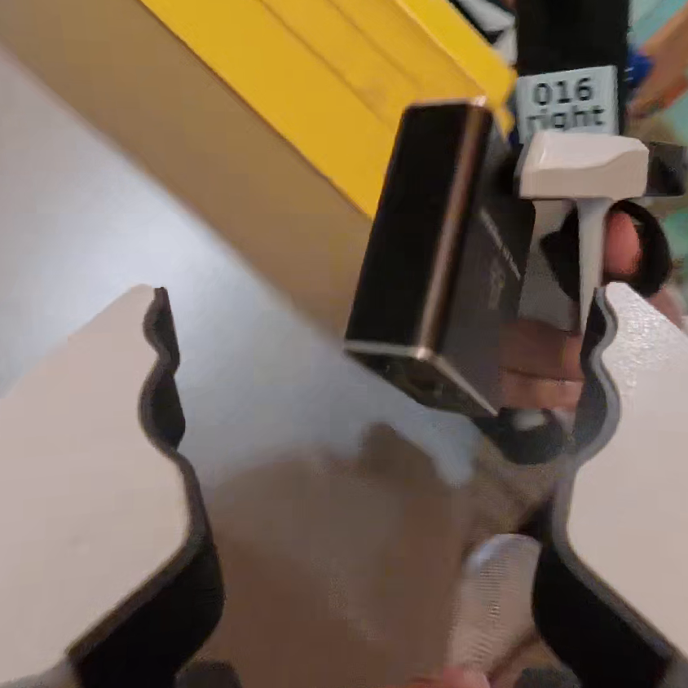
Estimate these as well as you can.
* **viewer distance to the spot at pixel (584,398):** 4.0 in
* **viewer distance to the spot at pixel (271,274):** 11.4 in
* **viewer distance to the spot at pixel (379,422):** 10.8 in
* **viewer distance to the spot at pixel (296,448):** 9.0 in
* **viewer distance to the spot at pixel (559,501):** 3.0 in
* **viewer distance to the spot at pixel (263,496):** 8.1 in
